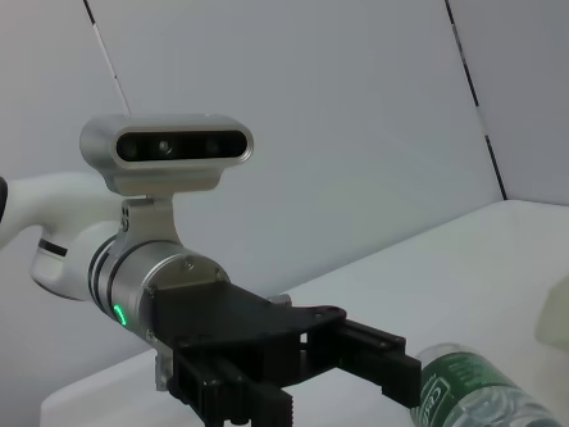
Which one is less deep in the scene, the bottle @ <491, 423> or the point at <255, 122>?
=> bottle @ <491, 423>
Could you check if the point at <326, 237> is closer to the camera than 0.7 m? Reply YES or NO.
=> NO.
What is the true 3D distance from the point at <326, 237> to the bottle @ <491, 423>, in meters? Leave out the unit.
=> 0.556
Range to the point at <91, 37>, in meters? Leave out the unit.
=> 0.838
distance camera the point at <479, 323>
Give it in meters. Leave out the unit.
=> 0.643
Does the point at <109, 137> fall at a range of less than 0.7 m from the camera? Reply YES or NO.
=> YES.
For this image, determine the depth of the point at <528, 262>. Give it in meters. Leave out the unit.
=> 0.745
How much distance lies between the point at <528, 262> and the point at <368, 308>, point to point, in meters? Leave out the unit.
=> 0.160
